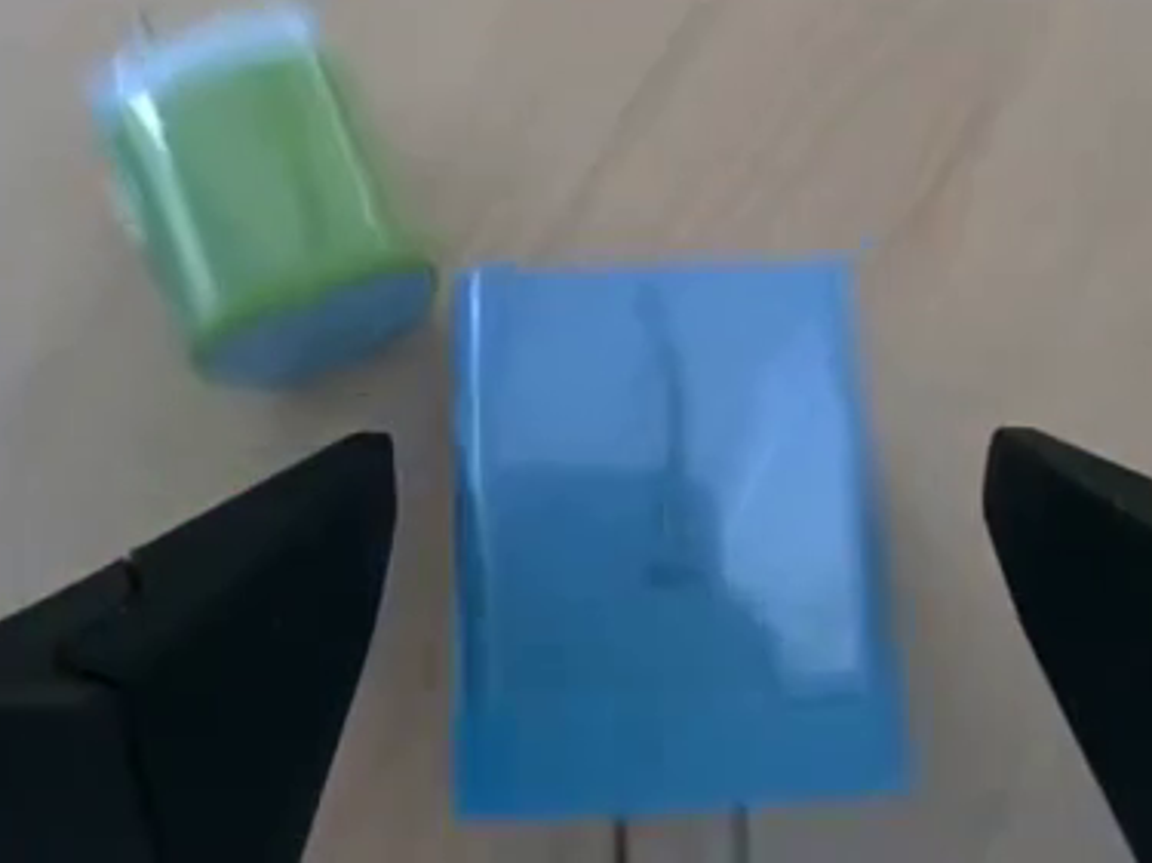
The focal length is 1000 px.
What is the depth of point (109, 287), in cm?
13.3
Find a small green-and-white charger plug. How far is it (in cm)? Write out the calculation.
Location: (262, 188)
Opposite edges: (180, 33), (337, 367)
Size in the image = sqrt((337 - 180)^2 + (367 - 33)^2) = 369 px
Real size ≈ 4.4 cm
Distance from the camera = focal length * real size / size in the image = 1000 * 4.4 / 369 = 11.9 cm
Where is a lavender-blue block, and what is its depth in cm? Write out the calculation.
Location: (677, 523)
Opposite edges: (454, 543), (878, 536)
Size in the image = sqrt((878 - 454)^2 + (543 - 536)^2) = 424 px
Real size ≈ 4.3 cm
Distance from the camera = focal length * real size / size in the image = 1000 * 4.3 / 424 = 10.1 cm
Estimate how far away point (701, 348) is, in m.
0.108
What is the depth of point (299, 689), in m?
0.082
